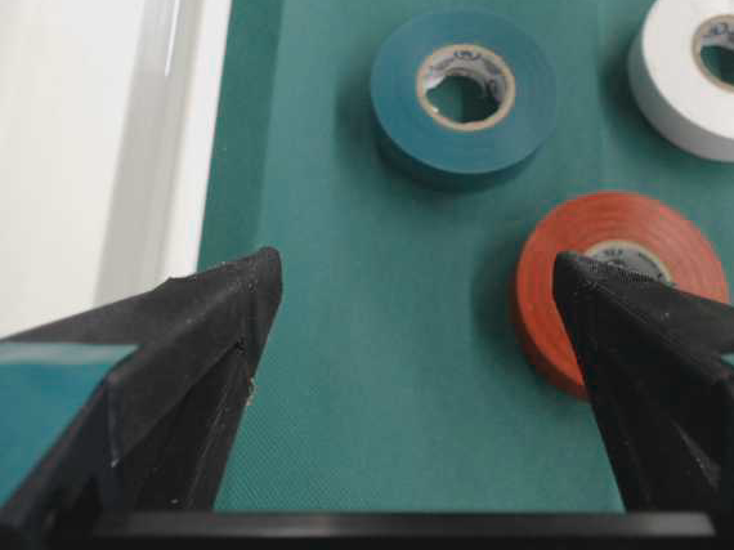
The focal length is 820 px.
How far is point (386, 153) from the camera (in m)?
0.304
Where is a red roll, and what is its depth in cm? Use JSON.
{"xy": [631, 231], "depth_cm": 28.5}
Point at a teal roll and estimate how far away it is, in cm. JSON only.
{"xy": [470, 44], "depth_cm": 30.8}
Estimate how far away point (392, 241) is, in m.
0.296
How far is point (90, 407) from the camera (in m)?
0.091
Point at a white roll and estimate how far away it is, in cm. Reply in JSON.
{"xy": [723, 121], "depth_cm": 30.3}
